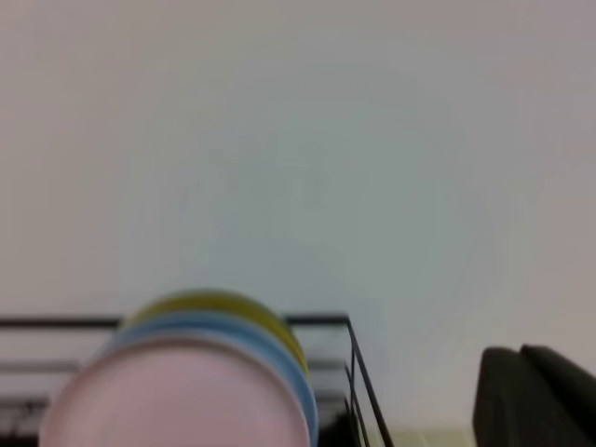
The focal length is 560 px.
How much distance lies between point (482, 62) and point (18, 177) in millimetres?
406

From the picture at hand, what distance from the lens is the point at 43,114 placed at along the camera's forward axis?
1.573 feet

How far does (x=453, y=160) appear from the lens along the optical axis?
485 mm

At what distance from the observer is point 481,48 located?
0.45 meters

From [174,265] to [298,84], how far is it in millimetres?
209

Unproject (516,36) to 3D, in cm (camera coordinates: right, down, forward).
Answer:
(17.7, -15.8, 44.3)

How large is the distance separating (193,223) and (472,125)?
10.17 inches

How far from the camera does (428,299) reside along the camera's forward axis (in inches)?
21.32

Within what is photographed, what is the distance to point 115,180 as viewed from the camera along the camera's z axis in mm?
503

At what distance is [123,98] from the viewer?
0.47 metres

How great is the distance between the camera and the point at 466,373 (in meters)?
0.58

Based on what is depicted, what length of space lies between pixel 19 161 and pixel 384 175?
31.9cm

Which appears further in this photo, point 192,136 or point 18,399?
point 18,399

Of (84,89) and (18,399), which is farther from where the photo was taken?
(18,399)

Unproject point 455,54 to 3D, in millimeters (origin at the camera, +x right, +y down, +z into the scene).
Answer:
(133, -146, 450)

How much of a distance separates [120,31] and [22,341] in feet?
1.10

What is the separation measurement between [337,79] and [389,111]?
5.1cm

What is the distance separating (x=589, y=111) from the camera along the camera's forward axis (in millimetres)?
468

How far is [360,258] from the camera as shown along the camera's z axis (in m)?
0.52

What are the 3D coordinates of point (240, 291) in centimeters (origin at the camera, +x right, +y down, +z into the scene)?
(-4.5, 4.9, 53.8)
